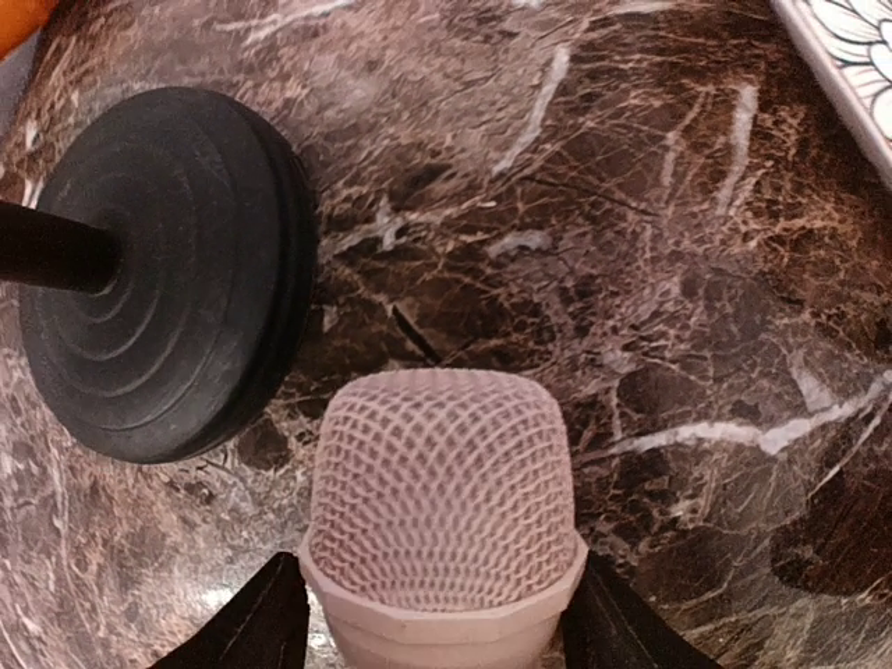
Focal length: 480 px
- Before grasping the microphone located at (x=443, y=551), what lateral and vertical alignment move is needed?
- 1 mm to the right / 26 mm up.
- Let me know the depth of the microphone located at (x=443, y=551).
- 71 mm.
